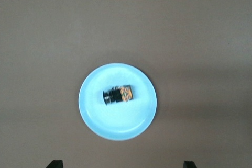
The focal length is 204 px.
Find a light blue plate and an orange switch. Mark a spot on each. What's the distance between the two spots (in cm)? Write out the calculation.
Light blue plate: at (119, 121), depth: about 50.6 cm
Orange switch: at (118, 95), depth: about 46.5 cm
Offset in the image plane: about 6.6 cm
Depth offset = 50.6 - 46.5 = 4.1 cm
Straight-line distance = sqrt(offset in the image plane^2 + depth offset^2) = sqrt(6.6^2 + 4.1^2) = 7.8 cm
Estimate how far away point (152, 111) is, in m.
0.49
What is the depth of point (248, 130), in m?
0.50
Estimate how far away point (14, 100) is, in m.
0.51
